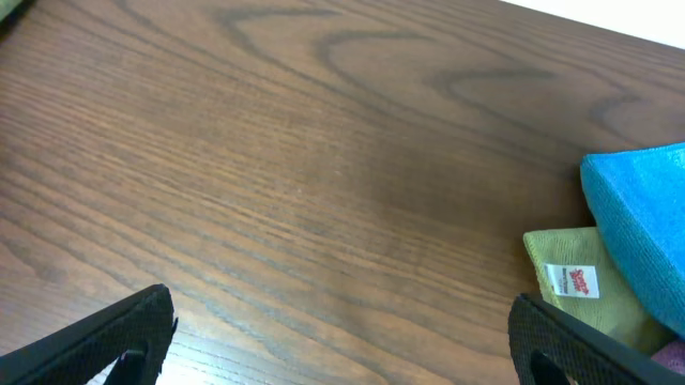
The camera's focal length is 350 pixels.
distance from fingertips to the light green cloth near (572,246)? -> 9.0 inches
Fingertips: closer than 6 inches to the white tag? Answer yes or no. -> no
